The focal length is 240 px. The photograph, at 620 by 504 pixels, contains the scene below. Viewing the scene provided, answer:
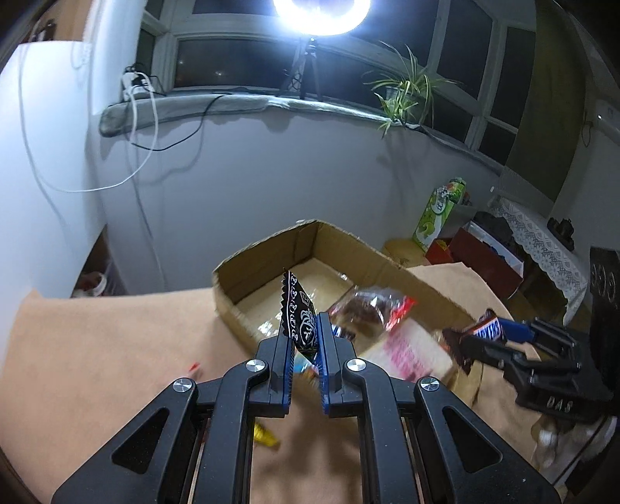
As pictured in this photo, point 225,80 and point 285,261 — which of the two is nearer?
point 285,261

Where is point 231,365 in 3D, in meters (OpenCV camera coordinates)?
(-0.071, 0.103, 0.203)

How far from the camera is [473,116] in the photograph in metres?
1.40

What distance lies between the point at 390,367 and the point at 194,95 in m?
0.61

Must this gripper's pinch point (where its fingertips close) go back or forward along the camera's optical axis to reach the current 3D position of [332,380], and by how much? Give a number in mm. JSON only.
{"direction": "back", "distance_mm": 60}

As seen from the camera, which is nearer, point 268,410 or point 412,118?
point 268,410

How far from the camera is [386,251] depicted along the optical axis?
89.8 centimetres

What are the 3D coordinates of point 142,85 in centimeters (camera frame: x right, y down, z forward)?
(-47.1, -49.5, 42.5)

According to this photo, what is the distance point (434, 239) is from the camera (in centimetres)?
82.6

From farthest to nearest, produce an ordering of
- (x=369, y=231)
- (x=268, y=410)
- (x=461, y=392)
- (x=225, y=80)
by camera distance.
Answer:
(x=225, y=80) > (x=369, y=231) > (x=461, y=392) > (x=268, y=410)

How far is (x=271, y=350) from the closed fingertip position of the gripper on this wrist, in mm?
45

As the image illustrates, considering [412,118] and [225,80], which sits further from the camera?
[225,80]

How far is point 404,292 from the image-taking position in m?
0.27

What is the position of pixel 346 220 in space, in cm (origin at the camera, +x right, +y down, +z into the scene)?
(13.4, -12.1, 77.4)

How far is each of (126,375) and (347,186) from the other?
687 millimetres

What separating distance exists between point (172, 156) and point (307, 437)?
1.992ft

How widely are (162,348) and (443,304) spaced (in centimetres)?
30.6

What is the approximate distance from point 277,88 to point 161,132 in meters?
0.92

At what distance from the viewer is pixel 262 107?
0.47m

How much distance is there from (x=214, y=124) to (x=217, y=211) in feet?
0.78

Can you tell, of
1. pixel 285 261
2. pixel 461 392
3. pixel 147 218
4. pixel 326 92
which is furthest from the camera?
pixel 326 92

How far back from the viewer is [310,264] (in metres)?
0.32

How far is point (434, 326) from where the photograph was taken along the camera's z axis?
24.9 centimetres

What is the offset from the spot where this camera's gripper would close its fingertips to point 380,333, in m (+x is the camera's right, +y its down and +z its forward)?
(0.070, 0.036, 0.077)

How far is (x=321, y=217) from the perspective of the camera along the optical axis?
0.73m

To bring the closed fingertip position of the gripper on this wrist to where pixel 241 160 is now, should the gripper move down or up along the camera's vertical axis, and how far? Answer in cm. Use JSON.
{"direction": "up", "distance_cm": 27.8}

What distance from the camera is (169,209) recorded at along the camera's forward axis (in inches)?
22.13
